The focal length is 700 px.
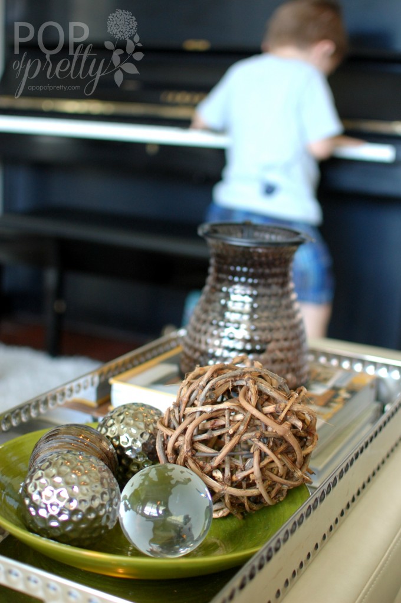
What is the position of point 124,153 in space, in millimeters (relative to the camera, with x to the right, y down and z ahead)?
(-249, -486, 2311)

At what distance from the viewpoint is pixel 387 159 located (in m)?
2.03

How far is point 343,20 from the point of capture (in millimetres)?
2143

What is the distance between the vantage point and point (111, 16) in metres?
2.47

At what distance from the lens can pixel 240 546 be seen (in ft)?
1.91

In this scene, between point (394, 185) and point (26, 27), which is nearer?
point (394, 185)

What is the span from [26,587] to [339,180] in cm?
181

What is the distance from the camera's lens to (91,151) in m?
2.36

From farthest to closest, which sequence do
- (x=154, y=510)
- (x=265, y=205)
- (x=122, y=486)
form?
(x=265, y=205)
(x=122, y=486)
(x=154, y=510)

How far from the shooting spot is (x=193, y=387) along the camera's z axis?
1.96 ft

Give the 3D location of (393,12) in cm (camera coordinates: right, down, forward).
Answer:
(58, -87, 211)

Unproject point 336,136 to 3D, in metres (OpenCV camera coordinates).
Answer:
(0.39, -0.47, 2.01)

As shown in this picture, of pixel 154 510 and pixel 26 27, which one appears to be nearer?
pixel 154 510

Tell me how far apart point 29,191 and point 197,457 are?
2.40 m

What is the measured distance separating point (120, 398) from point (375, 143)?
1458 mm

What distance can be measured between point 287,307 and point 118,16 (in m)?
1.91

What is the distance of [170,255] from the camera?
230 cm

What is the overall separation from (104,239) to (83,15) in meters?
0.91

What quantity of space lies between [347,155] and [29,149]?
110 cm

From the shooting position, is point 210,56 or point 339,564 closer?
point 339,564

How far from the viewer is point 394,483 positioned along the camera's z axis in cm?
75

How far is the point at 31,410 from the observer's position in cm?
79

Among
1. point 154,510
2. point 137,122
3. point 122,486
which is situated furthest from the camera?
point 137,122
